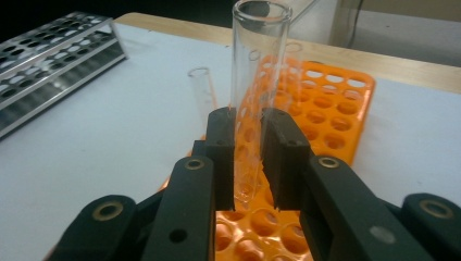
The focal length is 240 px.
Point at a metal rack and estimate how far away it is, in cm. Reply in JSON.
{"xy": [58, 56], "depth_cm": 35.2}
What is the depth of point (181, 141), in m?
0.28
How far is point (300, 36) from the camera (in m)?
1.83
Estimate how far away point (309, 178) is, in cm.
7.3
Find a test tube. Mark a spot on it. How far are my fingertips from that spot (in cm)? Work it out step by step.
Where the fingertips would meet: pixel (248, 144), depth ≈ 11.2 cm
Test tube: pixel (199, 74), depth ≈ 17.0 cm
Forward = object depth - fingertip depth = 17.0 - 11.2 = 5.8 cm
Right of the fingertips ≈ -3.1 cm
Down from the fingertips ≈ -4.7 cm
Distance = √(forward² + right² + down²) = √(5.8² + (-3.1)² + (-4.7)²) = 8.1 cm
